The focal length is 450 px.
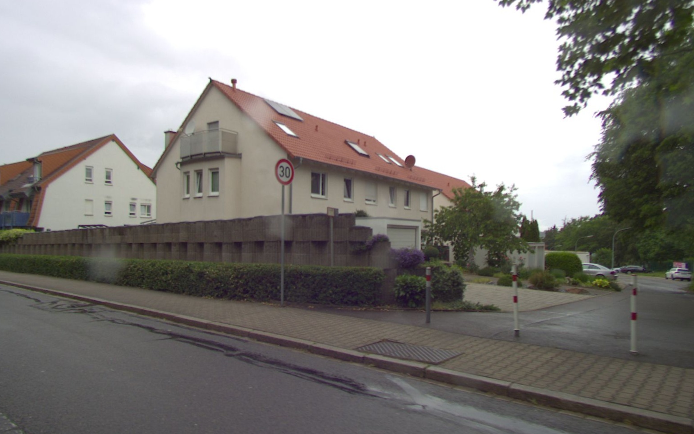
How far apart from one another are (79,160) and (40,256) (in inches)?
682

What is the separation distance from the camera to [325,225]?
1046 cm

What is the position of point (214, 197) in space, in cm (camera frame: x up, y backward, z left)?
(94, -2185, 661)

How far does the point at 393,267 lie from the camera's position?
33.2 ft

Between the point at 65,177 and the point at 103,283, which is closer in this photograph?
the point at 103,283

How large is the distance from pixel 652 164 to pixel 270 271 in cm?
2251

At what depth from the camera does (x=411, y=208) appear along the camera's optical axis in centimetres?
3173

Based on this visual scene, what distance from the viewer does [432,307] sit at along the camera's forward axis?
9.46 metres

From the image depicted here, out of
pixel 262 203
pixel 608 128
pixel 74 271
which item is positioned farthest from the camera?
pixel 608 128

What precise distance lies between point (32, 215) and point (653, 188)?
1688 inches

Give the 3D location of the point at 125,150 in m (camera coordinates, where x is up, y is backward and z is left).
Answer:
(6.06, -40.89, 20.86)

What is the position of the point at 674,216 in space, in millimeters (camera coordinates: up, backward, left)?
(3, -22955, -15934)

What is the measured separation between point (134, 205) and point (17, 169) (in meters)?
13.5

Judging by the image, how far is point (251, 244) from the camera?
1174 cm

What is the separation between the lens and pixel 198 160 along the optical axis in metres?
22.4

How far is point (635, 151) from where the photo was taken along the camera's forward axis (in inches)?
970

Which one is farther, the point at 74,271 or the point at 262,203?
the point at 262,203

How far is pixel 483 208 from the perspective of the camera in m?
28.1

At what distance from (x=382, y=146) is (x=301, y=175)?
54.6ft

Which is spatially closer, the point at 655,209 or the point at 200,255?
the point at 200,255

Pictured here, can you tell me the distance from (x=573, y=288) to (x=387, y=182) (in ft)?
39.5

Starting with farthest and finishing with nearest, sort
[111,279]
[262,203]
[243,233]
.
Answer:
[262,203], [111,279], [243,233]

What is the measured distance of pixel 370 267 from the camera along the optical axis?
9.91 meters
